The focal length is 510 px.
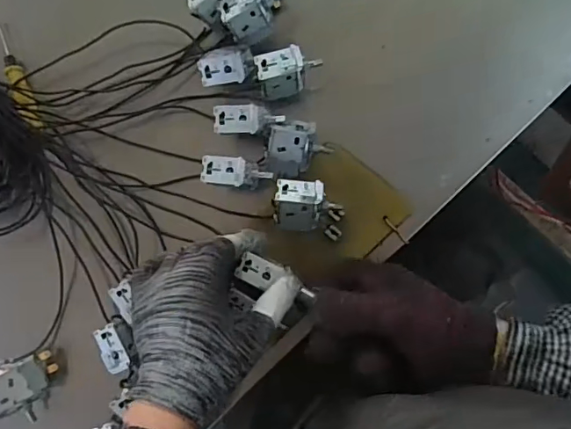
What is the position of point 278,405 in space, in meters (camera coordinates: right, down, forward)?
(-0.007, 0.179, 0.479)

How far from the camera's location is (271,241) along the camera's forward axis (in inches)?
19.73

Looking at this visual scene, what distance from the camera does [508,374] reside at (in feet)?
1.165

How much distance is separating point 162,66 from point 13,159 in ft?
0.538

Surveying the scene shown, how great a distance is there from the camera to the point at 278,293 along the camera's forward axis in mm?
385

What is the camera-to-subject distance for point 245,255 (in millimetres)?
407

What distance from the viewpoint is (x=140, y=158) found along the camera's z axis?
1.600 feet

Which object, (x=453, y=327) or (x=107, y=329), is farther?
(x=107, y=329)

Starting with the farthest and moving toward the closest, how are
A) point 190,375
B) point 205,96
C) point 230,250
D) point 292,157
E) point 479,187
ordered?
point 479,187, point 205,96, point 292,157, point 230,250, point 190,375

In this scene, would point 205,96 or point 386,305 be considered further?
point 205,96

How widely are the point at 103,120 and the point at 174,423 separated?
0.968ft

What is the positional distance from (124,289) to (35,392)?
0.428ft

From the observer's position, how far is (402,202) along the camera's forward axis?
457 mm

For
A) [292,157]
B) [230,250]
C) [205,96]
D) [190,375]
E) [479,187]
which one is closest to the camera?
[190,375]

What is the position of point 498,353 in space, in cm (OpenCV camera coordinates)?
(14.8, 9.7, 35.5)

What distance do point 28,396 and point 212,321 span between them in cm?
21.5

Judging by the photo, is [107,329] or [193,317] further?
[107,329]

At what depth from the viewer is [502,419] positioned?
0.262m

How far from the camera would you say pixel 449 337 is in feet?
1.164

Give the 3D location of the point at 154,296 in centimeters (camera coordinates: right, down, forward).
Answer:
(-9.7, 6.0, 37.6)

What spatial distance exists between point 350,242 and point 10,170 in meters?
0.323

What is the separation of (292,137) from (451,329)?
19.7 cm

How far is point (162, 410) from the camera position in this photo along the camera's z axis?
339 mm
